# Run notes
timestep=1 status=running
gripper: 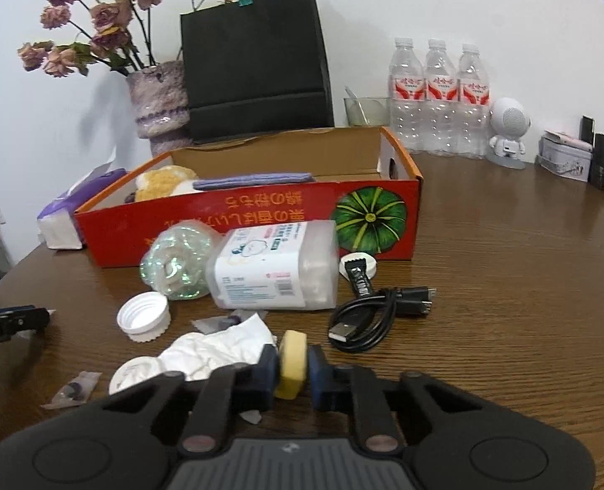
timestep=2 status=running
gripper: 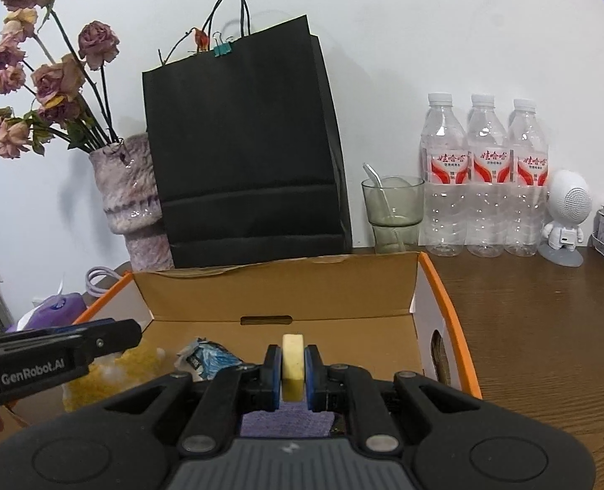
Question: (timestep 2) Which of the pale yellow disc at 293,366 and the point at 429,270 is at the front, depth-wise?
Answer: The pale yellow disc at 293,366.

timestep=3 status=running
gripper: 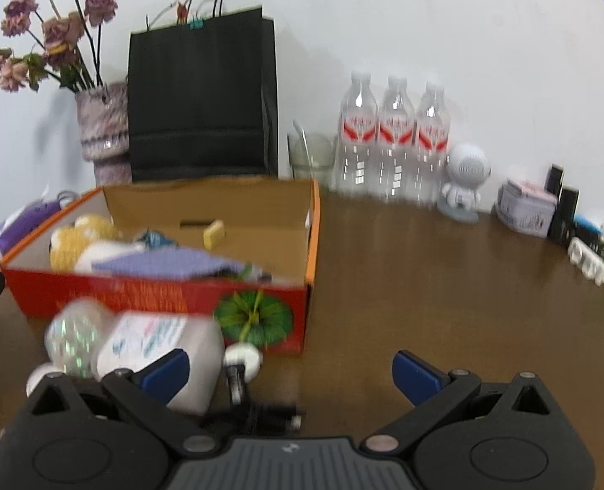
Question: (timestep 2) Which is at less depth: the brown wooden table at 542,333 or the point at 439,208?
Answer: The brown wooden table at 542,333.

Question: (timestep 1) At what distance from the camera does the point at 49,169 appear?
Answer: 80.4 cm.

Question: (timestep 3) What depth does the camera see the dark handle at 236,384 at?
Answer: 19.6 cm.

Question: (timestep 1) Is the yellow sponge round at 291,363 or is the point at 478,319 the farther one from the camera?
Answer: The point at 478,319.

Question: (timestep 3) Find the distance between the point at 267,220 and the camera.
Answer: 42.2 cm.

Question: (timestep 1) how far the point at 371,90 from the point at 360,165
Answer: 22.7 cm.

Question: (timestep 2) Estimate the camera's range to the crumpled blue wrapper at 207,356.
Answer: 25.5 cm.

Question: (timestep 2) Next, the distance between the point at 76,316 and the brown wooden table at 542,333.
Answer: 52.2 cm.

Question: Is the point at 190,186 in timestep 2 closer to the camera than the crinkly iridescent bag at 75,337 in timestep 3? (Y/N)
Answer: N.

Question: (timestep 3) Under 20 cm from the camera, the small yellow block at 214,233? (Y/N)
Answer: N.

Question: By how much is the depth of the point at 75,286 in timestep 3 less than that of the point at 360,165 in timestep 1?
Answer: 22.4 cm.

